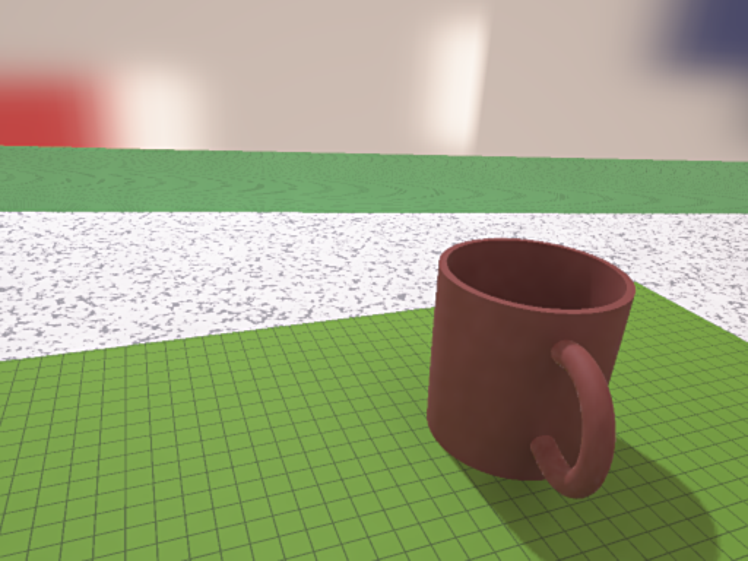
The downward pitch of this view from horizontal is 24 deg.
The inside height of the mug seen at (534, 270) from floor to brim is 73 mm.
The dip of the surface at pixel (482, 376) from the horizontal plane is 88 deg.
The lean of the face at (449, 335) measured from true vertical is 1 deg.
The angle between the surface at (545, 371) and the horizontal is 88 deg.
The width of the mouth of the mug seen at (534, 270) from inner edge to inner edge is 72 mm.
